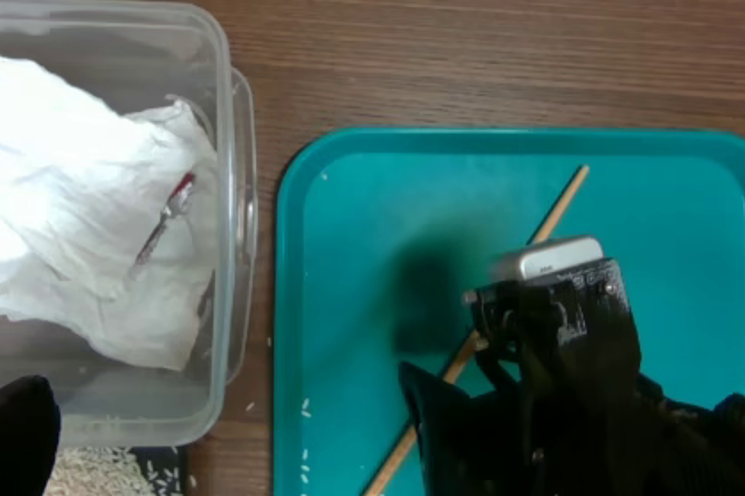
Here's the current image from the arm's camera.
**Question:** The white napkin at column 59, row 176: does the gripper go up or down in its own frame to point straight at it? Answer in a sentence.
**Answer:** In the gripper's frame, the vertical direction toward the white napkin at column 59, row 176 is down.

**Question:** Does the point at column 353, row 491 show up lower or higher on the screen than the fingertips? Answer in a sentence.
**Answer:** In the photo, the point at column 353, row 491 appears lower than the fingertips.

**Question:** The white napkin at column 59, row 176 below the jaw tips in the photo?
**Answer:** No.

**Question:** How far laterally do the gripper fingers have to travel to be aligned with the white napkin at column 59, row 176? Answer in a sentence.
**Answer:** Centering the tool tip on the white napkin at column 59, row 176 calls for a sideways translation of 14 cm to the left.

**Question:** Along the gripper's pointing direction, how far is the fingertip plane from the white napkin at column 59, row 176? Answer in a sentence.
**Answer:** The fingertips would come level with the white napkin at column 59, row 176 after a forward move of 20 cm.

